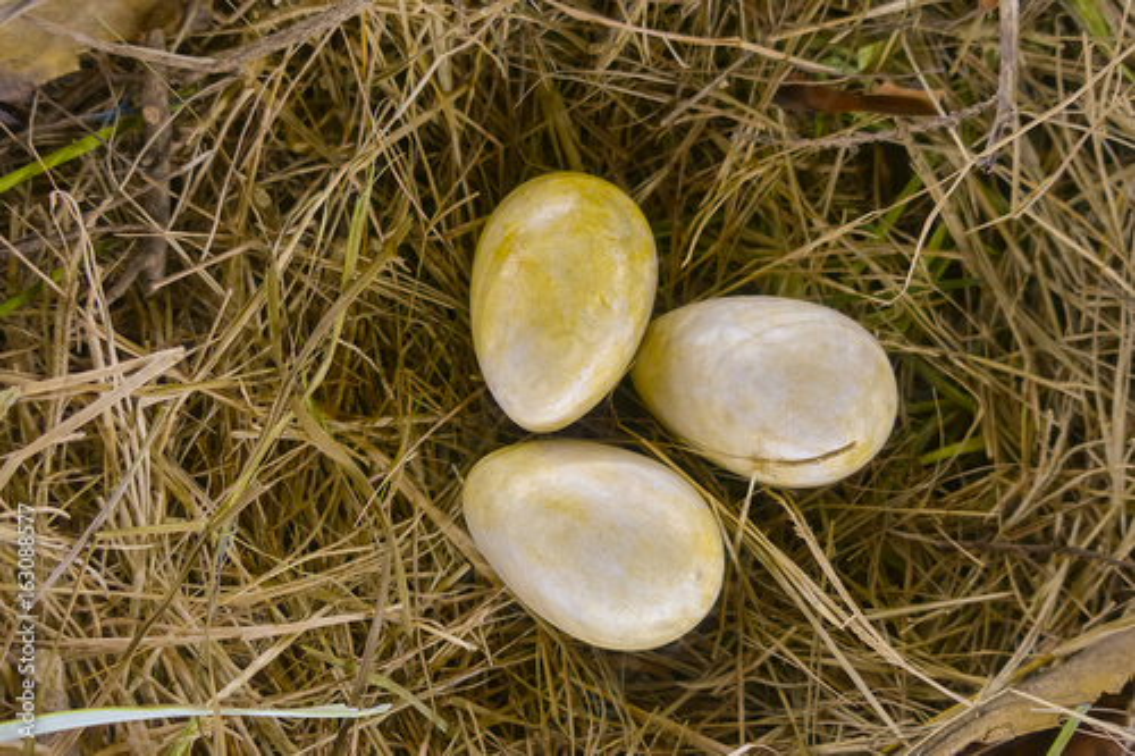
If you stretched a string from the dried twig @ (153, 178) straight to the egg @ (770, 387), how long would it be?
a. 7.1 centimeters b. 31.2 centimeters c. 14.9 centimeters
c

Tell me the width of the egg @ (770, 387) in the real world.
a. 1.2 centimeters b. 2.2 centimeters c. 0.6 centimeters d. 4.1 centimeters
d

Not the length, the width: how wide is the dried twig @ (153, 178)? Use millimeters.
6 millimeters.

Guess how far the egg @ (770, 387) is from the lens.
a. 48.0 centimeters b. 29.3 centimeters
b

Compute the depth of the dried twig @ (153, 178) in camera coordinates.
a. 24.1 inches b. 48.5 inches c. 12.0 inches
c

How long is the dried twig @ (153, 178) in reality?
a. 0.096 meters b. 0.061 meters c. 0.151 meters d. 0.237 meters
b

